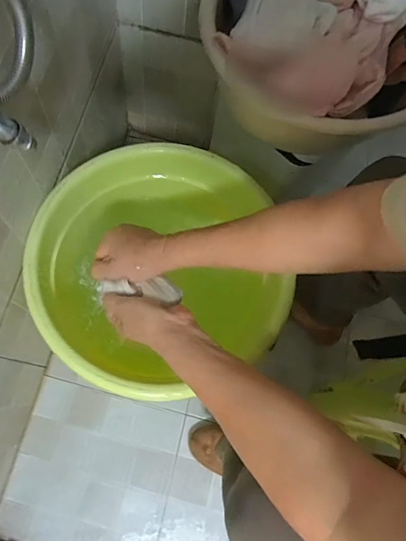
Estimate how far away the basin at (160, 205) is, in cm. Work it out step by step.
Edge pixels: (22, 277), (295, 277)
Physical span ~ 40.3 cm
Span in pixels = 295 - 22 = 273 px
Focal length ~ 380 px
Depth = focal length * physical span / span in pixels = 380 * 40.3 / 273 = 56.1 cm
